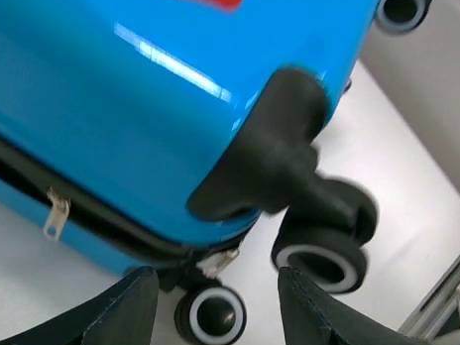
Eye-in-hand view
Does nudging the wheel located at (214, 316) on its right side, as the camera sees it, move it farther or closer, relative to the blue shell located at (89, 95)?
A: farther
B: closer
B: closer

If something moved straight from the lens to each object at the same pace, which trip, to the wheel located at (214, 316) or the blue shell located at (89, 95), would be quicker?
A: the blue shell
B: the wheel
A: the blue shell

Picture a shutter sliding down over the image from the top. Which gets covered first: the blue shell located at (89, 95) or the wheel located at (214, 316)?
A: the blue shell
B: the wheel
A: the blue shell

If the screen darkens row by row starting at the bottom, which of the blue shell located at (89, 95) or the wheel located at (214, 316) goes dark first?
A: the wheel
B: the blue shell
A: the wheel

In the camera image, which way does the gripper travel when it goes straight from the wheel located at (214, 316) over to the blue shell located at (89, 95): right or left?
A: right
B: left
B: left

